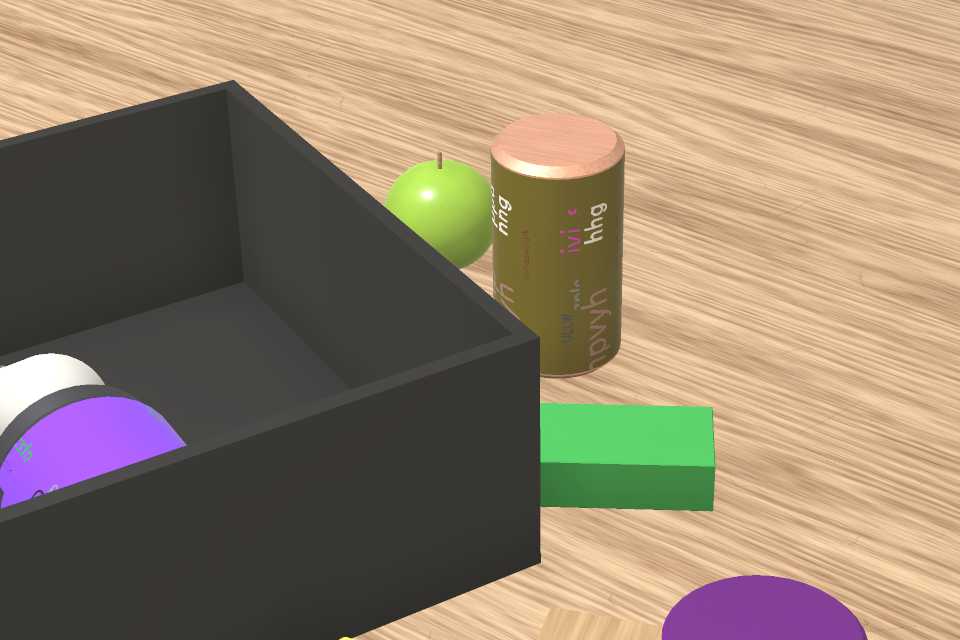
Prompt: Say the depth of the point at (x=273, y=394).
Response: approx. 1.029 m

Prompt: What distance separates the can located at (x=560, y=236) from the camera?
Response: approx. 0.993 m

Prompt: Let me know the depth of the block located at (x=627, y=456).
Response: approx. 0.938 m

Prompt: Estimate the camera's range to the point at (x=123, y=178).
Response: approx. 1.054 m

